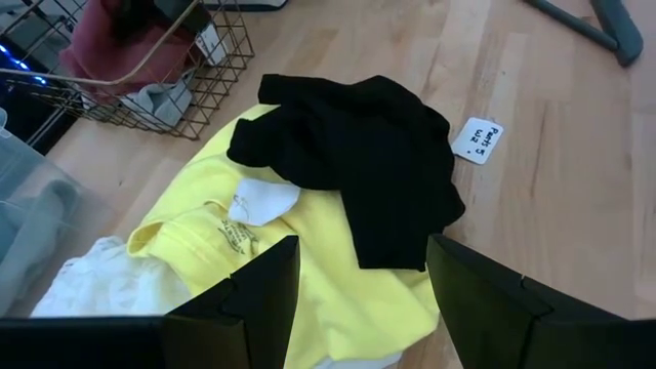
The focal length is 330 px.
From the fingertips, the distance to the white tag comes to 25.5 cm.
